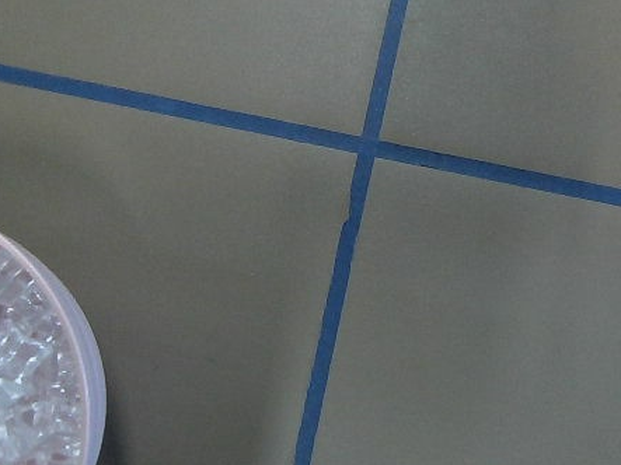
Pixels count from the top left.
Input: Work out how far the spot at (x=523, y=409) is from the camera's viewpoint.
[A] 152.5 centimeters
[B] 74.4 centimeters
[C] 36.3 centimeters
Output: C
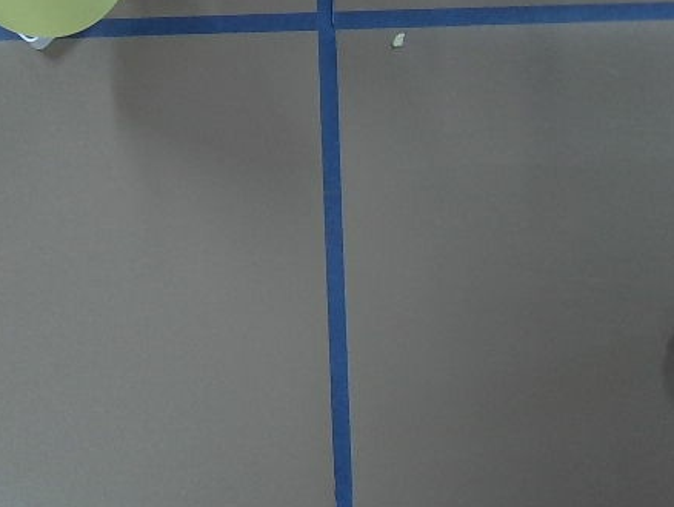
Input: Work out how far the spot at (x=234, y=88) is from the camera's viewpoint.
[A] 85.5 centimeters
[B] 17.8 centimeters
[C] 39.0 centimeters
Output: C
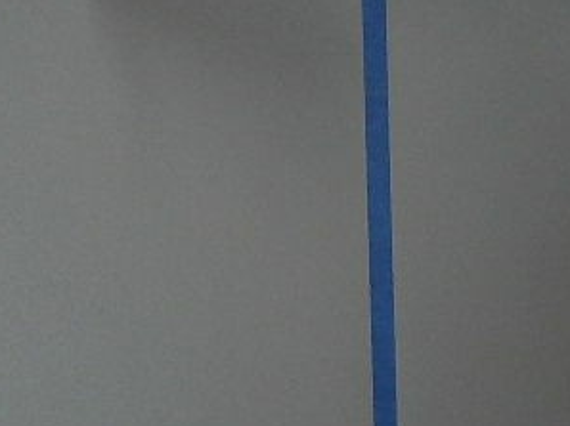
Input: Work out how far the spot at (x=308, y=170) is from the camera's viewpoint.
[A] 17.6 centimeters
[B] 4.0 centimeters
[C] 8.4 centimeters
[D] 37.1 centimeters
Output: D
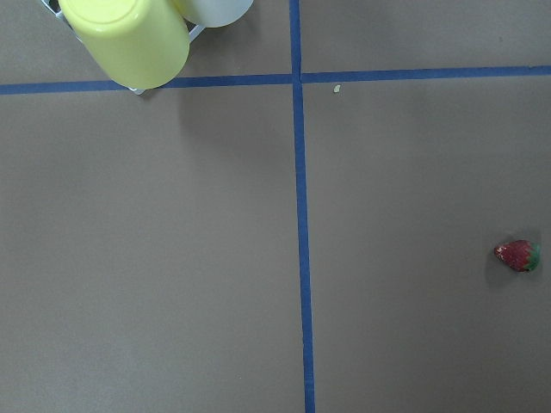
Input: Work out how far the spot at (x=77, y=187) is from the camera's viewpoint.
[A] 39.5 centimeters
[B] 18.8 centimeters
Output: A
